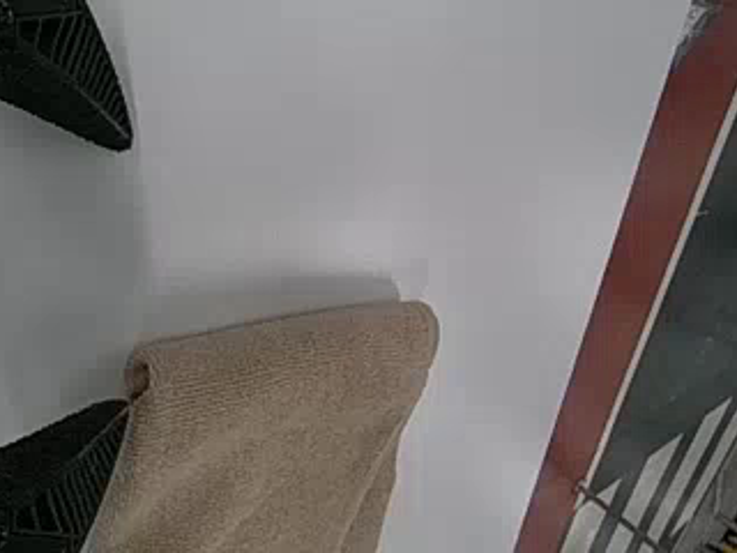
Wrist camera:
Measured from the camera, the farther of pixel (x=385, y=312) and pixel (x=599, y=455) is pixel (x=599, y=455).
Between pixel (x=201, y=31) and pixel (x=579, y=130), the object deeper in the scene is pixel (x=579, y=130).
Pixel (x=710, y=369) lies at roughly 390.3 cm from the camera.
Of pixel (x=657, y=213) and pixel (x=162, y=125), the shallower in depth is pixel (x=162, y=125).
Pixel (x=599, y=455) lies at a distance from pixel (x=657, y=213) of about 162.8 cm.
